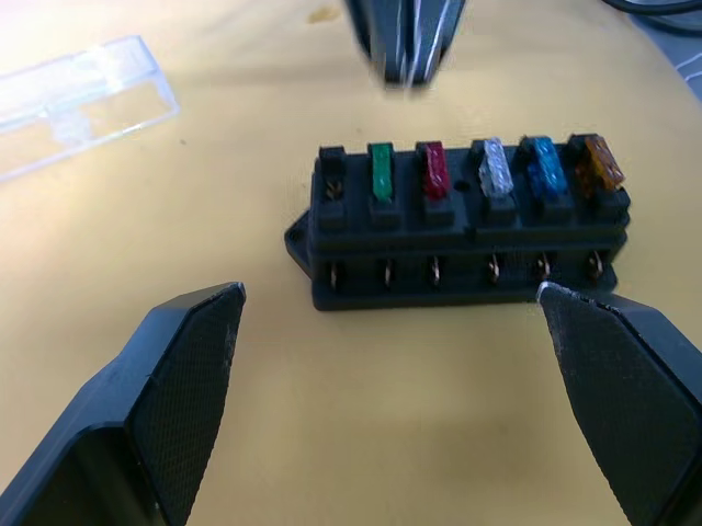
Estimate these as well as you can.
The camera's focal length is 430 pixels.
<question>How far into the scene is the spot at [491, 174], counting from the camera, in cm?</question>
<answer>12.5 cm</answer>
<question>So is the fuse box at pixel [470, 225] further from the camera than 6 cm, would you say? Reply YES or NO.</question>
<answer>YES</answer>
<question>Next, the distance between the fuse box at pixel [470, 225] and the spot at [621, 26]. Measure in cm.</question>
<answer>19.9 cm</answer>
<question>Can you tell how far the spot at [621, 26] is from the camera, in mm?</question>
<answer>235 mm</answer>
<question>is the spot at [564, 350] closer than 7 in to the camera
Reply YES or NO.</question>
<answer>YES</answer>
